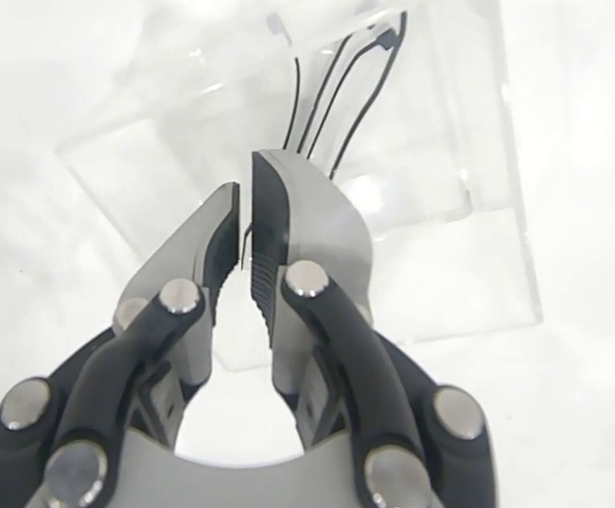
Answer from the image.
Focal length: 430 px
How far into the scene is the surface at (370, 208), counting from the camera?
15.1 centimeters.
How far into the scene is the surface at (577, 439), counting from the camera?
25.3 centimeters.
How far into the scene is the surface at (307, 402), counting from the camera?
8.9 centimeters.
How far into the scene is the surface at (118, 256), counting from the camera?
16.6 centimeters.
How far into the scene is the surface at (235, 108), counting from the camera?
12.2 centimeters.
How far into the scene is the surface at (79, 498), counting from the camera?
5.6 centimeters.
